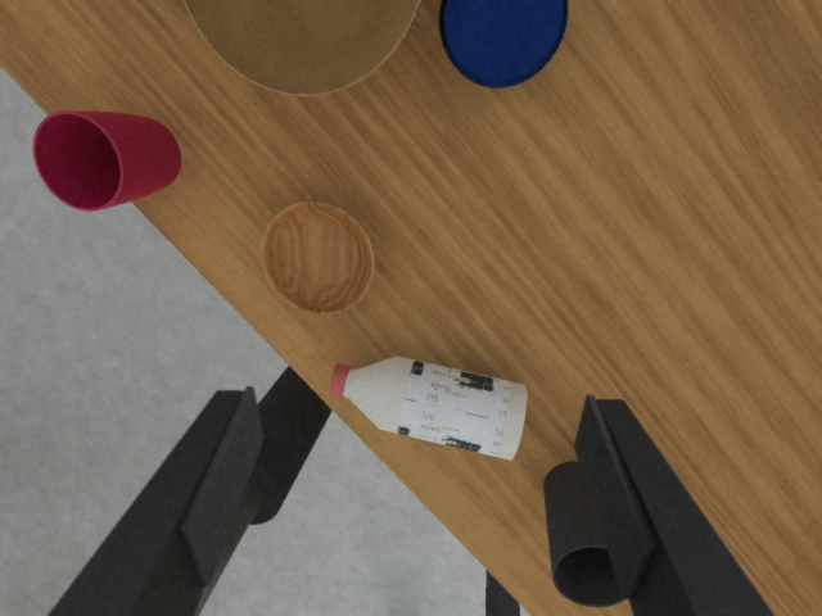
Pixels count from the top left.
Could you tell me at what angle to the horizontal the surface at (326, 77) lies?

62 deg

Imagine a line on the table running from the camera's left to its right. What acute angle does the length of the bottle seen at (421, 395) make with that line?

10 deg

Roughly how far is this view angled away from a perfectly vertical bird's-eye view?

23 deg

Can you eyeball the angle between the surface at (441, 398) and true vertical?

50 deg

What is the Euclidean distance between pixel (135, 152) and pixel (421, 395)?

28.7 centimetres

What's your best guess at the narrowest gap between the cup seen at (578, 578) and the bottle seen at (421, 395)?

6.0 centimetres

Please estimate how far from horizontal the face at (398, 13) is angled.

57 deg

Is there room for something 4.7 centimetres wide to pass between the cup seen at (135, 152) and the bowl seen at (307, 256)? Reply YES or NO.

YES

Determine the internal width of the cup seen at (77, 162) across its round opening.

6.6 centimetres

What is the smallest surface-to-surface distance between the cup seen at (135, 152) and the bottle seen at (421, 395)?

20.9 centimetres

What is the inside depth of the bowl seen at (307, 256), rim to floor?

2.4 centimetres

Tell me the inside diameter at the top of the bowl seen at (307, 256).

9.4 centimetres

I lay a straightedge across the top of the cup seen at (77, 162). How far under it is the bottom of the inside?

7.7 centimetres

